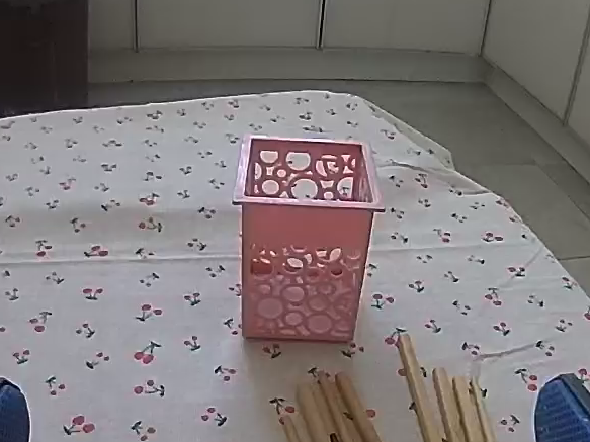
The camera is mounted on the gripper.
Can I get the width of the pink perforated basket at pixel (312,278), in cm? about 6.7 cm
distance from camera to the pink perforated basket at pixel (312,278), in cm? about 34.8 cm
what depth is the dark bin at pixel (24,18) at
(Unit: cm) about 93.6 cm
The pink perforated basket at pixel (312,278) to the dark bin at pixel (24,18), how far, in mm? about 821 mm
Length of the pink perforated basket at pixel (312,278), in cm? about 12.1 cm
